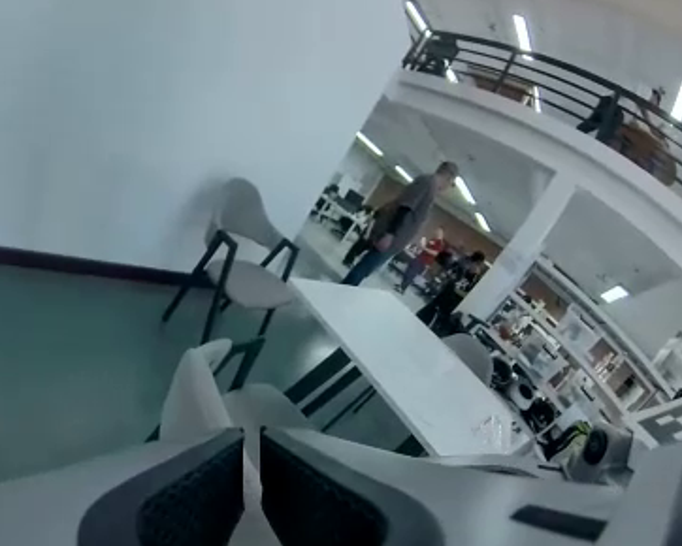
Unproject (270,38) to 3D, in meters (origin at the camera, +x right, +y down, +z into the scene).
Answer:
(-0.257, -1.088, 1.083)

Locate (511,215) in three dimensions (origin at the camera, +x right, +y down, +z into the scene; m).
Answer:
(3.250, -1.070, 5.297)

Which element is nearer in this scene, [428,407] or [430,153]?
[428,407]

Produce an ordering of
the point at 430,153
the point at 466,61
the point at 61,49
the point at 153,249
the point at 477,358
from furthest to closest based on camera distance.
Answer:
the point at 430,153, the point at 466,61, the point at 477,358, the point at 153,249, the point at 61,49

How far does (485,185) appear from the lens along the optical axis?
5.101m

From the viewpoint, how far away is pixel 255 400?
2.384ft

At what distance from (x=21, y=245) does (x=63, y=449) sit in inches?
38.15

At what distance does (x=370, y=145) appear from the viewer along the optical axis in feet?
18.085

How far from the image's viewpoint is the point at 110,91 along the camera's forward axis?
76.5 cm

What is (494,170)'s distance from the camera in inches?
163.80

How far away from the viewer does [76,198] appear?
34.76 inches

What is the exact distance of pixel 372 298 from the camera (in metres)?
1.035

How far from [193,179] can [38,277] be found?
0.925 m

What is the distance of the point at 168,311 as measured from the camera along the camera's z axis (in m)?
1.226

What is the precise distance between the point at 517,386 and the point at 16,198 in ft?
13.117

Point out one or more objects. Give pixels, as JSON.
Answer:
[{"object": "backrest", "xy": [193, 385]}]

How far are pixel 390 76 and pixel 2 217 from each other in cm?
226.2

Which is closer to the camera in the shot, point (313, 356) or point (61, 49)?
point (61, 49)
